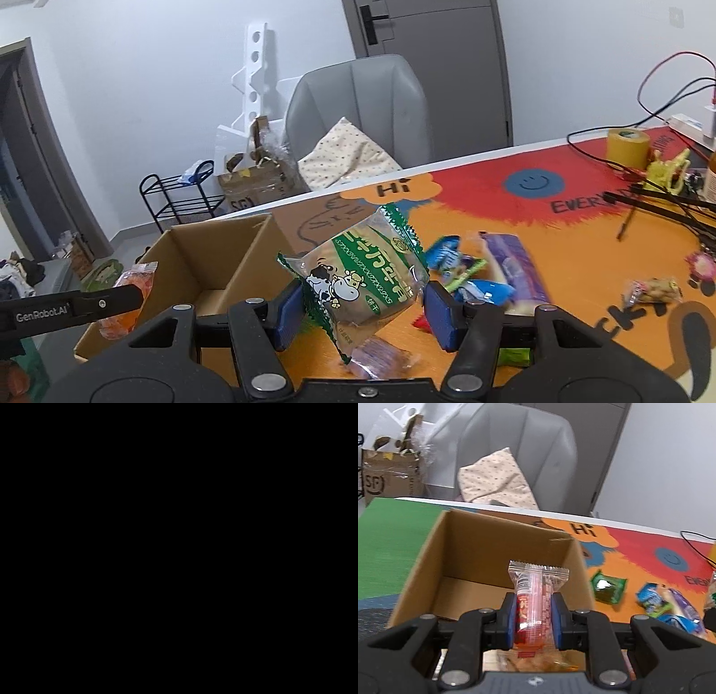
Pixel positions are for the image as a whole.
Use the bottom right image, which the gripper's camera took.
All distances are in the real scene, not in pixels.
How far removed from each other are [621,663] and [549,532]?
24.7 cm

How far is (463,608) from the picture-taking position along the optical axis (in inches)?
11.80

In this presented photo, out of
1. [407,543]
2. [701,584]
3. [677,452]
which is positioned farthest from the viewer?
[677,452]

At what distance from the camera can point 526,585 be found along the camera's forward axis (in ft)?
0.502

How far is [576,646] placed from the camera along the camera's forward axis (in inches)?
4.05

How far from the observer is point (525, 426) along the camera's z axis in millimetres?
1027

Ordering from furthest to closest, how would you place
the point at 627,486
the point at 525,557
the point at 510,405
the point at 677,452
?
the point at 627,486
the point at 677,452
the point at 510,405
the point at 525,557

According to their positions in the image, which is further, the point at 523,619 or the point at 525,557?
the point at 525,557

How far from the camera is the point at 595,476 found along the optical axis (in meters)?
2.115

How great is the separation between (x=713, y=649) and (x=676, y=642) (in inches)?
0.66

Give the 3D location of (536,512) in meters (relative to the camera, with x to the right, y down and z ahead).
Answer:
(-0.002, -0.077, 0.575)

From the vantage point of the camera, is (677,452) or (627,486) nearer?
(677,452)

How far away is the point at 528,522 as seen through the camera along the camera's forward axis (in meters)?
0.531

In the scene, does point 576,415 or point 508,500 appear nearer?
point 508,500

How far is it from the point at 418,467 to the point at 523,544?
1512 mm

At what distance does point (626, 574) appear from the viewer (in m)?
0.467

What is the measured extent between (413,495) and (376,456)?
0.372 metres

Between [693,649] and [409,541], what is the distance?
40.0 cm

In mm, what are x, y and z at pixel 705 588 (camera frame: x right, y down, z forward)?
(367, 90, 500)

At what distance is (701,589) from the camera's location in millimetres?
488

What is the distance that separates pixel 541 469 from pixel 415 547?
0.788 meters

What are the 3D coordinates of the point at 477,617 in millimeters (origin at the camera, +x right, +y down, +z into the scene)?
(-22, 26, 99)

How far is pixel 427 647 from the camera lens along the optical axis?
0.263ft
